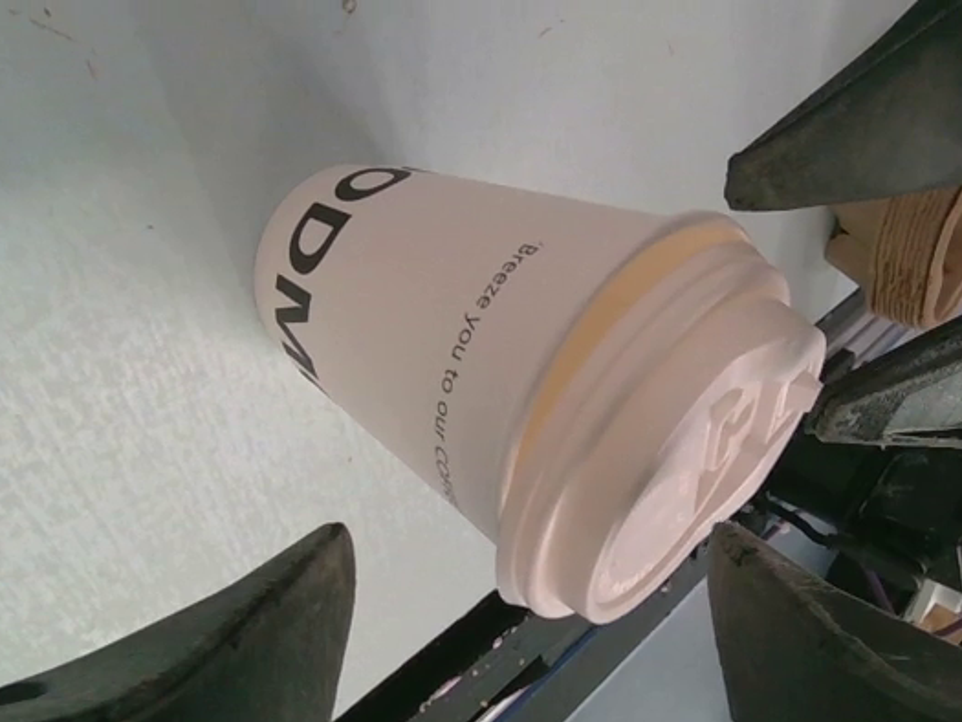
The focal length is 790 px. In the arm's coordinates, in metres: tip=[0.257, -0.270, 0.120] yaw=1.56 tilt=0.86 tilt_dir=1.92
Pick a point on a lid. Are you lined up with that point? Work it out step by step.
Lid: at (622, 499)
Where the gripper would land, going straight down: (529, 536)
Gap right in the image ≈ 0.008 m
Gap up in the image ≈ 0.013 m
Image right, in the arm's axes = (cos(yaw), sin(yaw)) = (cos(1.56), sin(1.56)) = (0.011, 1.000)
Image up, in the arm's axes = (-sin(yaw), cos(yaw)) = (-1.000, 0.011)
Move = gap right × image right + gap up × image up = 0.008 × (0.011, 1.000) + 0.013 × (-1.000, 0.011) = (-0.013, 0.008) m
New position = tip + move = (0.257, -0.270) + (-0.013, 0.008) = (0.244, -0.262) m
Length of the move = √((-0.013)² + 0.008²) = 0.015 m
Lined up (within 0.02 m)? 0.015 < 0.02, so yes
